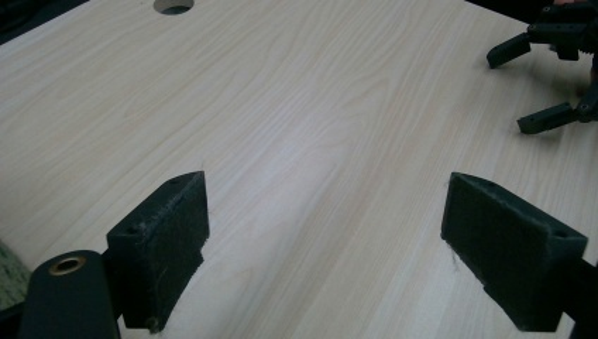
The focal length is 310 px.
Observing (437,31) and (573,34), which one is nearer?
(573,34)

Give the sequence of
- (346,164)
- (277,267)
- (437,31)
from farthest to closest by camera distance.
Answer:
(437,31), (346,164), (277,267)

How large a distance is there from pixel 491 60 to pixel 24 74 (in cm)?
49.8

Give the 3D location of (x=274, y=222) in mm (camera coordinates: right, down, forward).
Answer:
(-20, 42, 242)

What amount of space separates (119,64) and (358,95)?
0.25 metres

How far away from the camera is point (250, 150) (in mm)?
275

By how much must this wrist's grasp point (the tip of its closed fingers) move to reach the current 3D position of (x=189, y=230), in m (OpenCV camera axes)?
(-0.039, 0.009, -0.031)

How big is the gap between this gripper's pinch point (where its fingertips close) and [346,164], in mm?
165

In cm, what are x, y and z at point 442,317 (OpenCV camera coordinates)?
(10.1, 10.4, 21.5)

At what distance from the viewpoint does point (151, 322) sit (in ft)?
0.22

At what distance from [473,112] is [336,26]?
19.0 cm

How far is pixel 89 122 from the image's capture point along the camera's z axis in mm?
280

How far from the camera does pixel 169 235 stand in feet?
0.24

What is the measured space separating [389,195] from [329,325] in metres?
0.12

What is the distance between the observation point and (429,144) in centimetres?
29.4

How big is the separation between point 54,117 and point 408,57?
0.37 m

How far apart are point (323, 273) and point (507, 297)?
0.530ft

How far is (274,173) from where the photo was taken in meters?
0.27

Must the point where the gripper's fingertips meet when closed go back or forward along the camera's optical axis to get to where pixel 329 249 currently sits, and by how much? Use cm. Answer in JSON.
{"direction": "forward", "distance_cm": 12.1}

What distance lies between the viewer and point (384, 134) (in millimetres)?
296

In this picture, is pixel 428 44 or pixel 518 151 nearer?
pixel 518 151

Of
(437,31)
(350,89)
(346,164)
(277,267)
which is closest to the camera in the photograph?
(277,267)

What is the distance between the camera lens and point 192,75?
318 millimetres

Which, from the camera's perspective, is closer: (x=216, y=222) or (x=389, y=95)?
(x=216, y=222)

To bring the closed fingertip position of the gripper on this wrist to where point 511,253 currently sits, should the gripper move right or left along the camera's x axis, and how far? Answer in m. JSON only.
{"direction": "right", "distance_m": 0.040}

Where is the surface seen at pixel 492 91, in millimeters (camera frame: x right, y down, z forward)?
(217, -88, 340)

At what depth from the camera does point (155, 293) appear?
6.6 centimetres
